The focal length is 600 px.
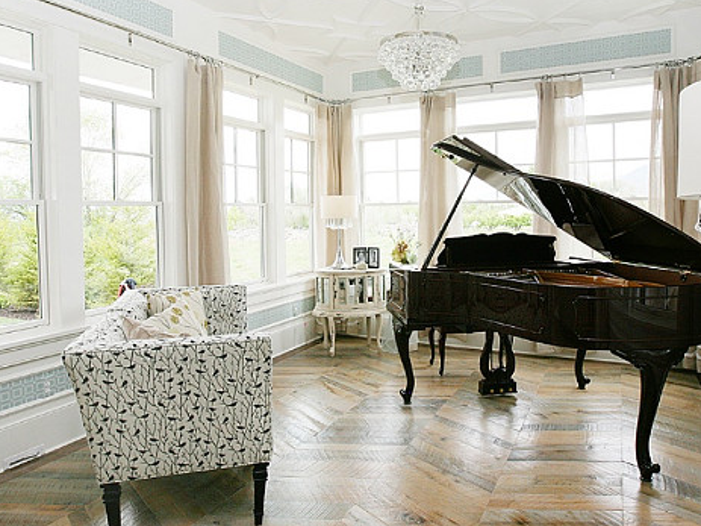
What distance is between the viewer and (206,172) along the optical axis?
4670 millimetres

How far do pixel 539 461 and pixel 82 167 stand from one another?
329 centimetres

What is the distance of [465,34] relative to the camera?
5425mm

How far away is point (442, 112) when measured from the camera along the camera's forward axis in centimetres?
588

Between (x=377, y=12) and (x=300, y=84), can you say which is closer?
(x=377, y=12)

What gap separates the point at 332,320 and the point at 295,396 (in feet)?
4.77

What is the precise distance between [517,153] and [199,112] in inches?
119

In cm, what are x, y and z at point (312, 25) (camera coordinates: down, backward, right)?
(-203, -511, -32)

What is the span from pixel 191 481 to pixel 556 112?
167 inches

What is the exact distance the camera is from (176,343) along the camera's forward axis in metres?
2.46

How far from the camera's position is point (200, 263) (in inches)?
185

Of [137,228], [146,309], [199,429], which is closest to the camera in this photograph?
[199,429]

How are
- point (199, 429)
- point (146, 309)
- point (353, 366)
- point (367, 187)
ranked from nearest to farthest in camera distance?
point (199, 429), point (146, 309), point (353, 366), point (367, 187)

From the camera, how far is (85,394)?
7.82ft

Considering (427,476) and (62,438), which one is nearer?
(427,476)

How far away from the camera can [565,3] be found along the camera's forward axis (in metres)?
4.64

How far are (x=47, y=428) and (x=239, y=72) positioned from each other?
3.18m

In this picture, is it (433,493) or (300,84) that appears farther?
(300,84)

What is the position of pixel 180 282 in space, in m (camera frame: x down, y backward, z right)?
(0.15, -4.61, -1.28)

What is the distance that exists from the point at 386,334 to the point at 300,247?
129cm

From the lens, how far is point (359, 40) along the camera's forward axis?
18.1ft

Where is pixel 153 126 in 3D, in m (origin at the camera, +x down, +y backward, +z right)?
(-1.02, -4.54, -1.46)

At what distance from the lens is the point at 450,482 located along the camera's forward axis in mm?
2928
